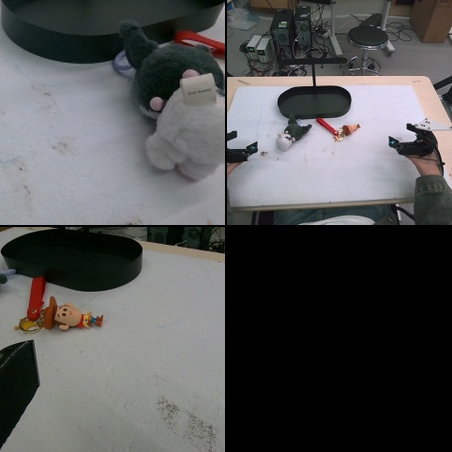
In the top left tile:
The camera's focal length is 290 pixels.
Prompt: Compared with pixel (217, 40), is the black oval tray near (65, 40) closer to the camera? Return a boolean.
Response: true

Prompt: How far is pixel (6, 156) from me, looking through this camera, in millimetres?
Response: Estimated at 184 millimetres.

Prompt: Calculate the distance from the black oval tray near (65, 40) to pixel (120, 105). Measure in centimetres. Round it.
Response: Somewhere around 8 centimetres.

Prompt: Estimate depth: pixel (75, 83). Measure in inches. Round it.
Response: 10 inches.

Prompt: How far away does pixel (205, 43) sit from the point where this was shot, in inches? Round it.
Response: Roughly 13 inches from the viewpoint.

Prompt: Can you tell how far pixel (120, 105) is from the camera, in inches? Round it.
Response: 10 inches or so.

